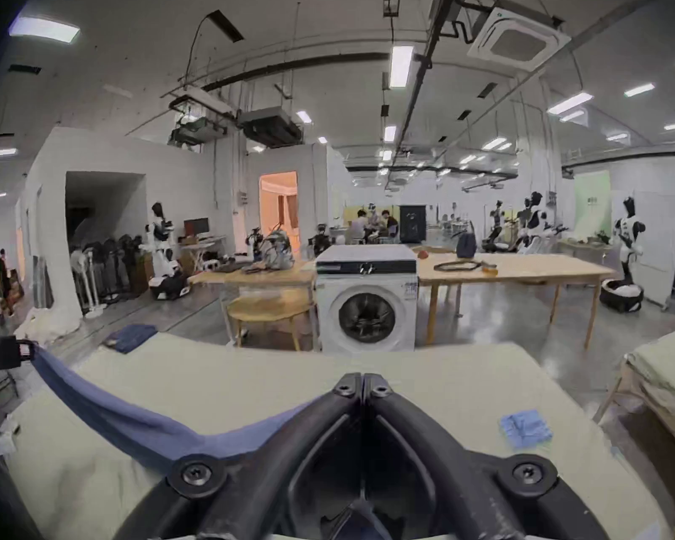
If I drew a straight line from the spot at column 549, row 292 to the spot at column 176, row 147, how long would it be? Answer in m.
8.62

Is distance camera to the spot at column 234, row 376 smaller than 0.4 meters? Reply YES or NO.
NO

Please estimate how far the spot at column 177, row 290 lies from the spot at column 371, row 74. Answer in m.
7.22

Determine whether the spot at column 176, row 147 is positioned farther from the camera than the spot at column 363, row 345. Reply YES or NO.
YES

What's the distance from my viewpoint to the spot at column 177, row 290? Answer in m.
3.40

Next: depth of the spot at column 371, row 74 minus depth of the spot at column 353, row 306. Answer in m.
3.94

What's the depth of the spot at column 549, row 292 in this frame? Answer in m.
2.75

